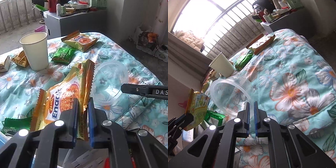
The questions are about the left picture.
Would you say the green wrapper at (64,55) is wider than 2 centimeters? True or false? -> True.
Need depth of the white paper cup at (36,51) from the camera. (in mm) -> Roughly 249 millimeters.
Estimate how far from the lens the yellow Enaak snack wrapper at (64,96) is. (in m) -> Depth: 0.142 meters.
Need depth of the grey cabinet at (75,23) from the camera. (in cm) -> Close to 93.2 centimeters.
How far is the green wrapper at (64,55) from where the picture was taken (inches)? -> About 12.3 inches from the camera.
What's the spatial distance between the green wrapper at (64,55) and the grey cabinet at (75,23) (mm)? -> 726 millimeters
